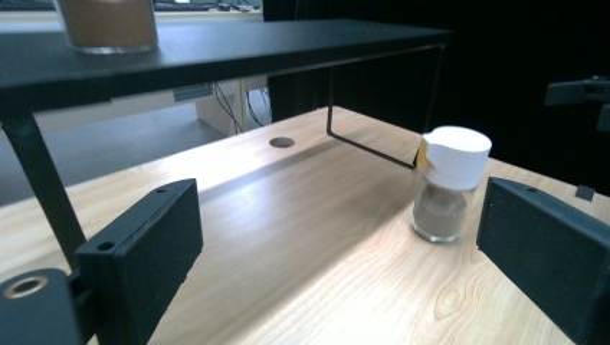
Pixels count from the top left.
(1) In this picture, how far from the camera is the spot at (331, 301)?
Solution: 36.8 cm
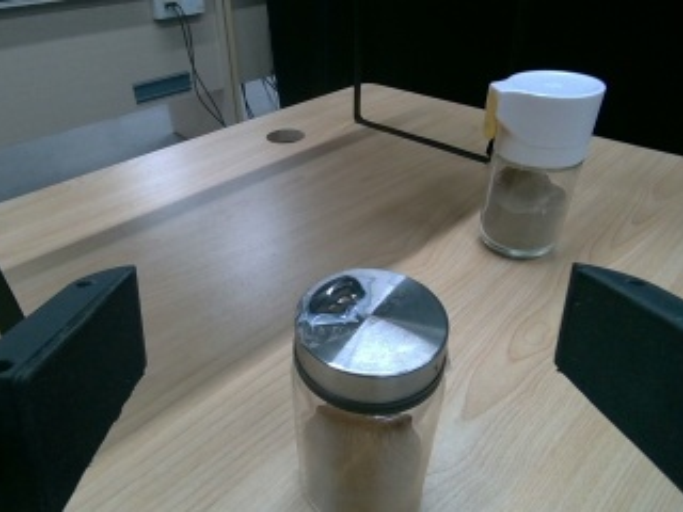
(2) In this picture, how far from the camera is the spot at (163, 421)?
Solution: 30.7 cm
